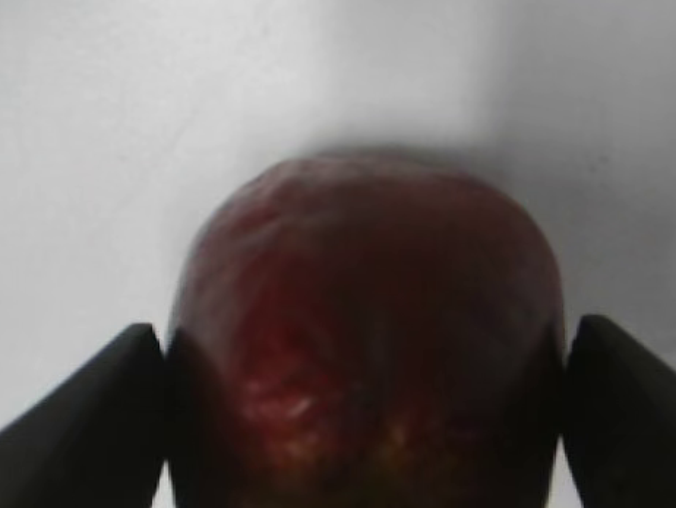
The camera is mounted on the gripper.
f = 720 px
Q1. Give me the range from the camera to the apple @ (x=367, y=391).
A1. 3.4 inches

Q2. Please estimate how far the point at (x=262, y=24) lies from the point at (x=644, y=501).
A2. 3.9 inches

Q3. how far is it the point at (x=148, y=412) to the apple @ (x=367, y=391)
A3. 1.6 inches

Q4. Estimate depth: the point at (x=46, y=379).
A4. 6.7 inches

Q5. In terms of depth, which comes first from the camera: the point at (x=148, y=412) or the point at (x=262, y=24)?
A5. the point at (x=148, y=412)

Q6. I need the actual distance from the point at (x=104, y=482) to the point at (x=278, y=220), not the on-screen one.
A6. 1.6 inches

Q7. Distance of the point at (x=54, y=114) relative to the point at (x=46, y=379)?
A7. 2.5 inches

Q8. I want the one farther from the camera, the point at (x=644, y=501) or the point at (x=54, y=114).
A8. the point at (x=54, y=114)

